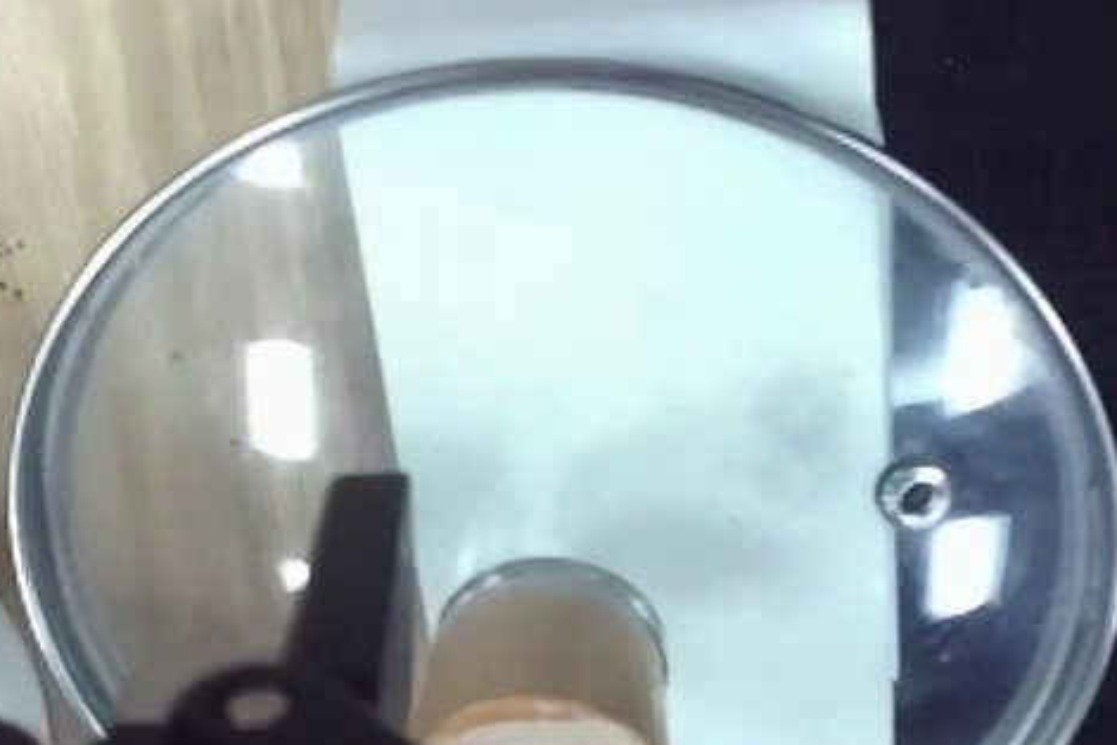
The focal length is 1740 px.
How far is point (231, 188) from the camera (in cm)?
24.4
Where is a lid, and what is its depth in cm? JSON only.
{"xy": [565, 288], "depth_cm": 24.5}
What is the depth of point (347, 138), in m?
0.238
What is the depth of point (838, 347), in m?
0.244
